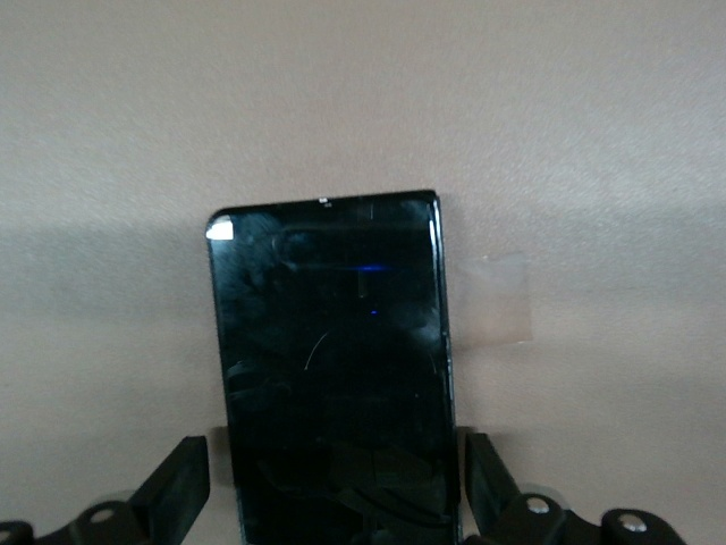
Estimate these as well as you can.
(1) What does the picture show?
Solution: A glossy black phone-like slab lies on a plain beige surface between two dark gripper jaws, with a clear piece of what looks like tape beside it.
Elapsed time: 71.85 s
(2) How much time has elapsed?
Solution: 71.85 seconds have elapsed.
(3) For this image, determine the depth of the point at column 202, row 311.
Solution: 147 millimeters, roughly.
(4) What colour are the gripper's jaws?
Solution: The gripper's jaws are black.
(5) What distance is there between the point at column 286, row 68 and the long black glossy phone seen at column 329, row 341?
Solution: Just about 87 millimeters.
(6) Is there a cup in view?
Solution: No, there's no cup.
